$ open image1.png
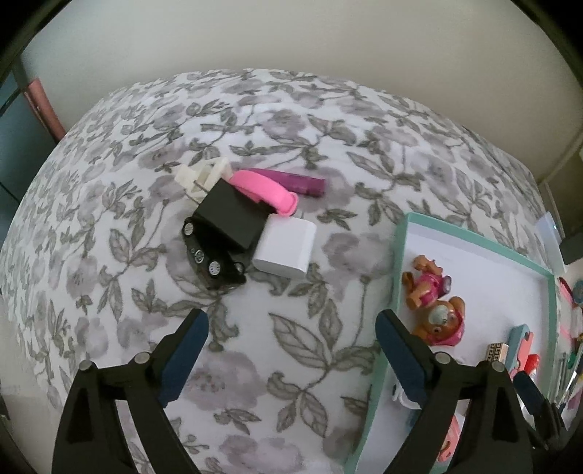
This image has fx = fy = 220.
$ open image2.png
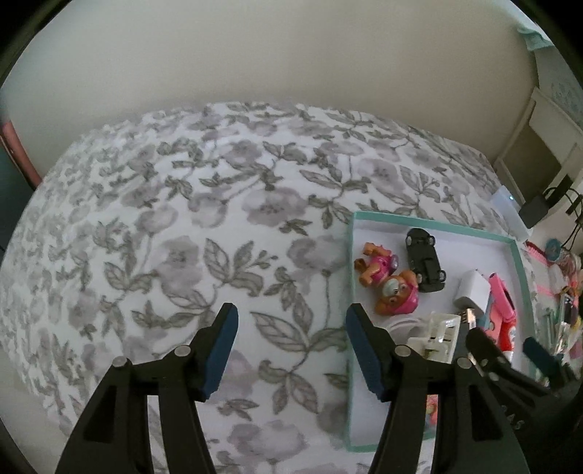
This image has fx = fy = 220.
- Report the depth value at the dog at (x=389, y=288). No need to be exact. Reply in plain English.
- The depth of the dog at (x=389, y=288) is 18 centimetres.
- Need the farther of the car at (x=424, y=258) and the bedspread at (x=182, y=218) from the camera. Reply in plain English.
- In this photo, of the car at (x=424, y=258) and the bedspread at (x=182, y=218), the more distant one is the bedspread.
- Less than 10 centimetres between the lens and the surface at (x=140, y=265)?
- no
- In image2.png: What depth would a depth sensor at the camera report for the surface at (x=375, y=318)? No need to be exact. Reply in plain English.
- Looking through the camera, the surface at (x=375, y=318) is about 20 centimetres away.
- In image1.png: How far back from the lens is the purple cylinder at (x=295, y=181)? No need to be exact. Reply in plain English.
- The photo places the purple cylinder at (x=295, y=181) at a depth of 22 centimetres.
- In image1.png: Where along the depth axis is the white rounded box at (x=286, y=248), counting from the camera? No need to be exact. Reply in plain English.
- The estimated depth of the white rounded box at (x=286, y=248) from the camera is 17 centimetres.
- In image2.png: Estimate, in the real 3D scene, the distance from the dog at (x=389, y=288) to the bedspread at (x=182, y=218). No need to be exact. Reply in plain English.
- In the real scene, the dog at (x=389, y=288) and the bedspread at (x=182, y=218) are separated by 25 centimetres, point to point.
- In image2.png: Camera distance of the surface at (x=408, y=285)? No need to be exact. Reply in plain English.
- The distance between the lens and the surface at (x=408, y=285) is 18 centimetres.
